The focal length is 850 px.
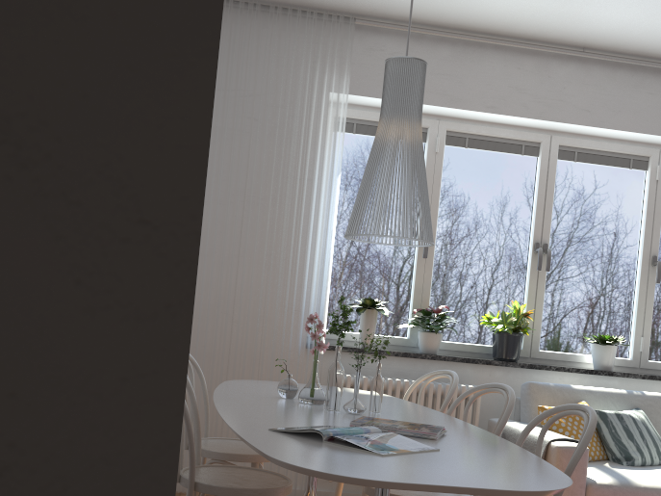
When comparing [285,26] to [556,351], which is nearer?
[285,26]

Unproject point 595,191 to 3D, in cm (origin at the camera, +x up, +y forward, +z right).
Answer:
(37, 574, 174)

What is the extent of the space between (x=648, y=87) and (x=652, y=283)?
1.26m

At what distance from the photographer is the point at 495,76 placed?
17.7ft

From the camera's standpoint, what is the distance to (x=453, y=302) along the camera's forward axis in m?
5.52

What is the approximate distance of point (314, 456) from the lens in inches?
79.5

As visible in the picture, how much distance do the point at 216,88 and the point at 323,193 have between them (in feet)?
2.84

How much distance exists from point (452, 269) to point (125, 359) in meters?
5.29

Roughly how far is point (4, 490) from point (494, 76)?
17.5 ft

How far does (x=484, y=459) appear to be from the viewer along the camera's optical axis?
2252 mm

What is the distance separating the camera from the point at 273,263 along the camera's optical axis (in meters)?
4.99

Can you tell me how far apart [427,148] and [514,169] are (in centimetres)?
60

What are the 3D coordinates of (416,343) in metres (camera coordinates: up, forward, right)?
(-0.61, 5.42, 0.54)

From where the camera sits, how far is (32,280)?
32 centimetres

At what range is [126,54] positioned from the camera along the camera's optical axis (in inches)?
12.9

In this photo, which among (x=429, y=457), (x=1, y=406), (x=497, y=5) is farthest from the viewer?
(x=497, y=5)

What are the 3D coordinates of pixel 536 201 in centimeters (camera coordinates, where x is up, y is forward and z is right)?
(30, 563, 133)

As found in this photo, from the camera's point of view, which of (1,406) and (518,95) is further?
(518,95)

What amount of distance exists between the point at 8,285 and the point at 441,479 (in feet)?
5.59

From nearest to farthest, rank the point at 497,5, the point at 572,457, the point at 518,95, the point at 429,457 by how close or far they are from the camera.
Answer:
the point at 429,457 → the point at 572,457 → the point at 497,5 → the point at 518,95

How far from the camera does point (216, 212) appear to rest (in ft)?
16.3

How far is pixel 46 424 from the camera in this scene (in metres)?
0.32

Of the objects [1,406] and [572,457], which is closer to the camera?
[1,406]
